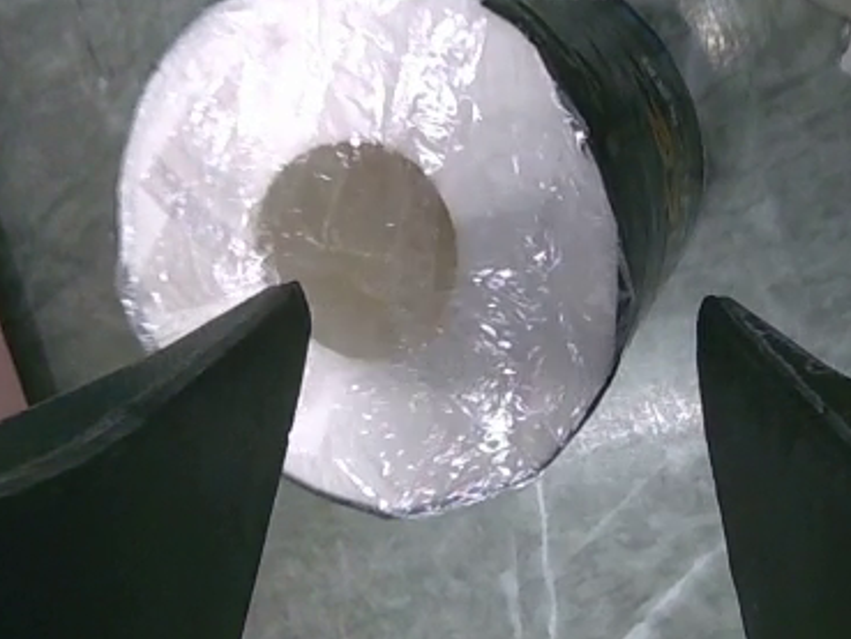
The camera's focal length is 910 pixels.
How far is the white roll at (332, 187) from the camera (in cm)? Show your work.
Physical span ~ 9.7 cm
Edge pixels: (178, 43), (580, 418)
Span in pixels = sqrt((580 - 178)**2 + (418 - 43)**2) = 550 px
Depth = focal length * physical span / span in pixels = 910 * 9.7 / 550 = 16.0 cm
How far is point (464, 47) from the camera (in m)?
0.14
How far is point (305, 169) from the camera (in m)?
0.16
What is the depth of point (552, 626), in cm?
28.5
